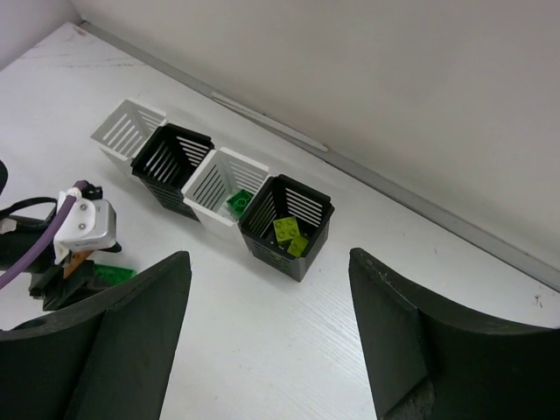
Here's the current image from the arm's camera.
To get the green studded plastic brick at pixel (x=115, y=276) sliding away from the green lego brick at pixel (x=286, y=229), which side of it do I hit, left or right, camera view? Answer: Right.
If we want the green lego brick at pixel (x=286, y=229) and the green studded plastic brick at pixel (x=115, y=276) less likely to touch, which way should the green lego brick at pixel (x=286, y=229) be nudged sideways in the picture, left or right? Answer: Right.
